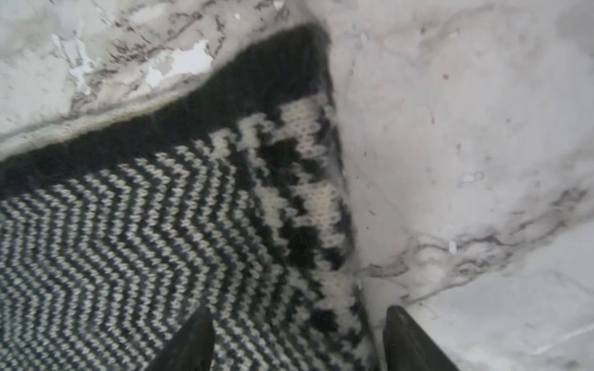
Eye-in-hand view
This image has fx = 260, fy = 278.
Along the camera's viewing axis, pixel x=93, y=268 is 12.7 centimeters out.
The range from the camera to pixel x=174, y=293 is 12.0 centimeters.
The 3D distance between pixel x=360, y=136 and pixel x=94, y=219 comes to 12.6 centimeters.
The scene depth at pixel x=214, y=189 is 10.7 centimeters.
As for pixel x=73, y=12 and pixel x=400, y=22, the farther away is pixel x=73, y=12.
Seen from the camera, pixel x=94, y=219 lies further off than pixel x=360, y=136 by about 2.2 centimeters.
